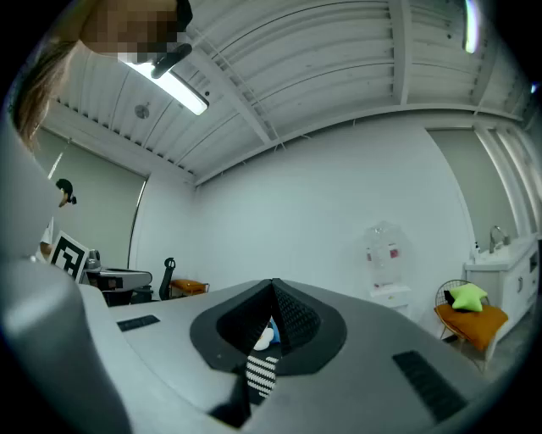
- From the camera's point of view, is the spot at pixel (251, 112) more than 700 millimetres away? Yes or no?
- yes
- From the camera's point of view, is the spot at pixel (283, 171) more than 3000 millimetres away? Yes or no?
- no
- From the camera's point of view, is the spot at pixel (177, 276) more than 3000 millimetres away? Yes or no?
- no
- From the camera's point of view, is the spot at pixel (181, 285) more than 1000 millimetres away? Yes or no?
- yes
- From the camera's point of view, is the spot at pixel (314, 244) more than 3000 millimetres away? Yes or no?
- no
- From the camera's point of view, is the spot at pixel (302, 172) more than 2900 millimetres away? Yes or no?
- no
